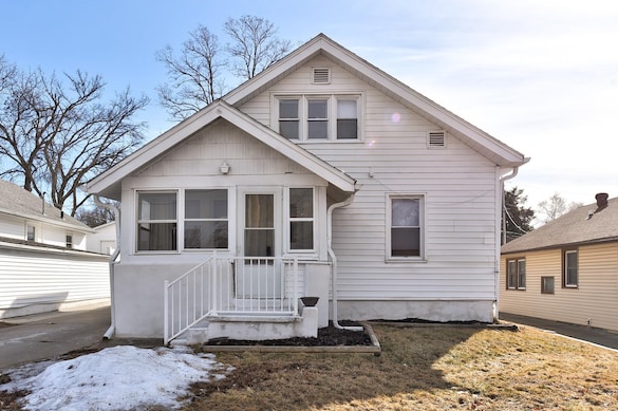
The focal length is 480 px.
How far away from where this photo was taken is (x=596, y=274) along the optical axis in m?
14.3

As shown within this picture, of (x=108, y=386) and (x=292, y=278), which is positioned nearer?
(x=108, y=386)

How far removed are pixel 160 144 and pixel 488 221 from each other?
7.41 m

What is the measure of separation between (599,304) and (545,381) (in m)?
9.59

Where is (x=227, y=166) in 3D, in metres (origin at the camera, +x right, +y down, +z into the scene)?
(-1.55, -0.75, 9.06)

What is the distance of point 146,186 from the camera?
30.0 feet

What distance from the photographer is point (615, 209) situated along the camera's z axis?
15882 millimetres

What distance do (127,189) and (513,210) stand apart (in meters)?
33.8

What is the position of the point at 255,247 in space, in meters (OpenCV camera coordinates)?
(-1.03, 0.81, 9.10)

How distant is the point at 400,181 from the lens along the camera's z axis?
440 inches

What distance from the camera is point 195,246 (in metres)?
9.12

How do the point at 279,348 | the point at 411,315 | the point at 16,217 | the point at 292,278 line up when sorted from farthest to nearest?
the point at 16,217 → the point at 411,315 → the point at 292,278 → the point at 279,348

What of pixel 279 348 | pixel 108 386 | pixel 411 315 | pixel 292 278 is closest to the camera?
pixel 108 386

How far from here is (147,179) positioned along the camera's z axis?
30.0 ft

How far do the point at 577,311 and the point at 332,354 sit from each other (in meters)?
11.4

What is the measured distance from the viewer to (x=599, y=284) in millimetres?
14054

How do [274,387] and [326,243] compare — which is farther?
[326,243]

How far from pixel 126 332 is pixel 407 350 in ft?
16.7

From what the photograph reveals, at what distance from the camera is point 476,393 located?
5.64 metres

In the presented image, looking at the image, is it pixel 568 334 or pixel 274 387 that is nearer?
pixel 274 387

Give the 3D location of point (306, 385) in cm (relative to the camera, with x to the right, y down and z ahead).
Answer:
(-3, 216, 570)

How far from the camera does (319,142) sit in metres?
11.3

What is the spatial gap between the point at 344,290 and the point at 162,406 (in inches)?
257
